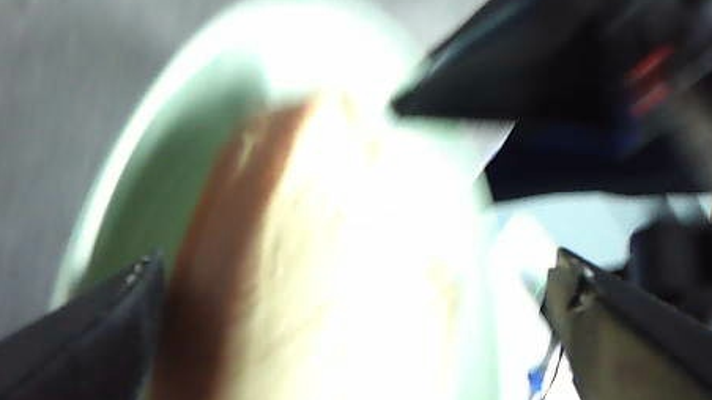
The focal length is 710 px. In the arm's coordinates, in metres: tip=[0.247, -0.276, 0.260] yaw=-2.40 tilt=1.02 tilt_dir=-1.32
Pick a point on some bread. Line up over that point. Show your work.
Bread: pixel (303, 389)
Where the gripper would land: (293, 327)
Gap right in the image ~ 0.004 m
Gap up in the image ~ -0.010 m
Image right, in the arm's axes = (cos(yaw), sin(yaw)) = (cos(-2.40), sin(-2.40)) = (-0.737, -0.675)
Image up, in the arm's axes = (-sin(yaw), cos(yaw)) = (0.675, -0.737)
Move = gap right * image right + gap up * image up = 0.004 * (-0.737, -0.675) + (-0.010) * (0.675, -0.737) = (-0.010, 0.005) m
Goal = tip + move = (0.247, -0.276) + (-0.010, 0.005) = (0.237, -0.271) m
Distance to move = sqrt((-0.010)**2 + 0.005**2) = 0.011 m
Lined up already (within 0.02 m)? 0.011 < 0.02, so yes
